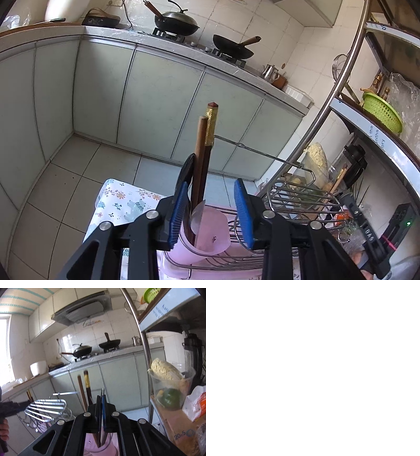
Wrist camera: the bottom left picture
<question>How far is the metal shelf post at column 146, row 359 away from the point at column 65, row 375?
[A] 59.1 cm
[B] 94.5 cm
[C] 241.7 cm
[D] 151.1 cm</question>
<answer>B</answer>
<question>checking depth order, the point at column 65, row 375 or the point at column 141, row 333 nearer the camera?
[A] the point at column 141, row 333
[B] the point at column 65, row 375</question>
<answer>A</answer>
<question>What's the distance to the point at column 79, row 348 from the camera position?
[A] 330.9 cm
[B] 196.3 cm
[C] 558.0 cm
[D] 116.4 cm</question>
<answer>D</answer>
